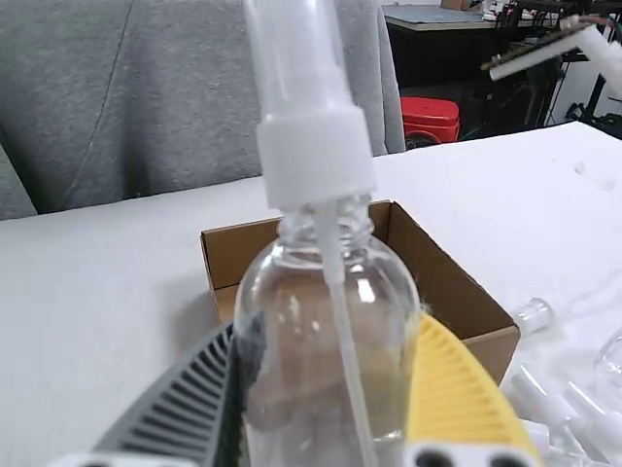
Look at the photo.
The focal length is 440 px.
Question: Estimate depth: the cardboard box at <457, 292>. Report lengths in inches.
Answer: 11.1 in

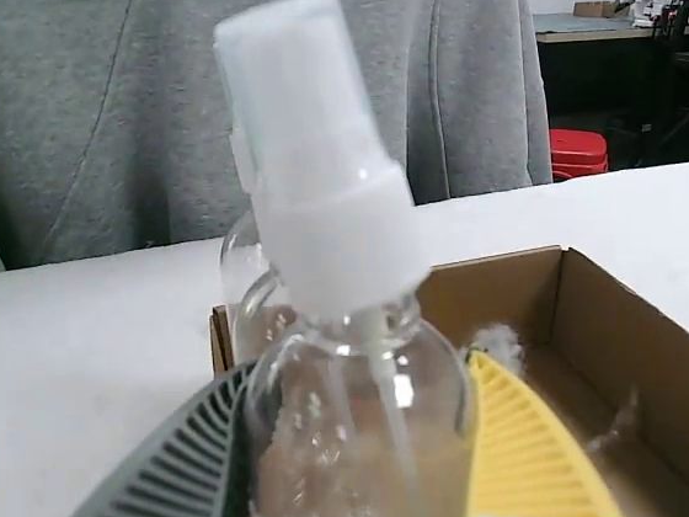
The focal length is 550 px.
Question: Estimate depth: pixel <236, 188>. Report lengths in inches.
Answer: 15.3 in

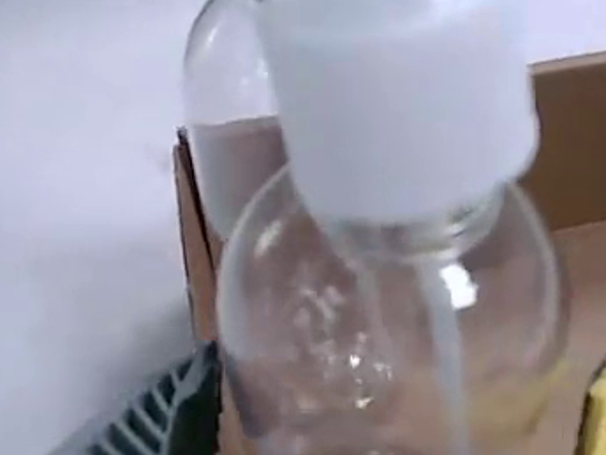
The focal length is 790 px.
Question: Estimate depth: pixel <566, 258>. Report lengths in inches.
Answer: 8.4 in

